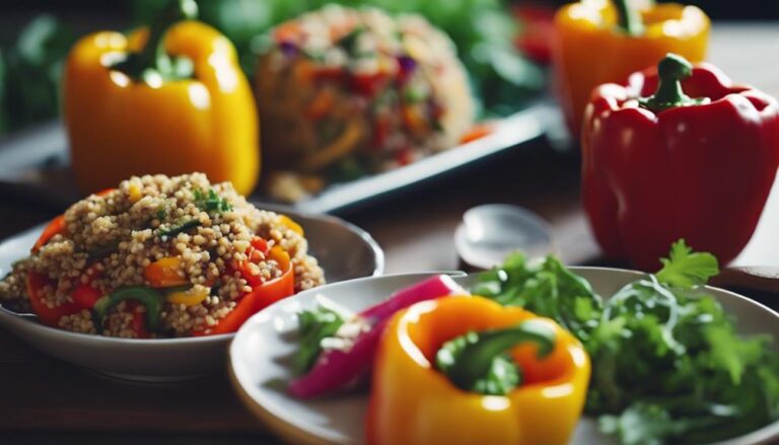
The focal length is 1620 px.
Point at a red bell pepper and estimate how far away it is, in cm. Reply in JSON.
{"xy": [258, 296], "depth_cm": 65.8}
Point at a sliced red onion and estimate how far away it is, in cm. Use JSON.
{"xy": [367, 342], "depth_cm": 60.8}
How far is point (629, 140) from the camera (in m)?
0.760
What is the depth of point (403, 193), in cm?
89.9
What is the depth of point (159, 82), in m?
0.871
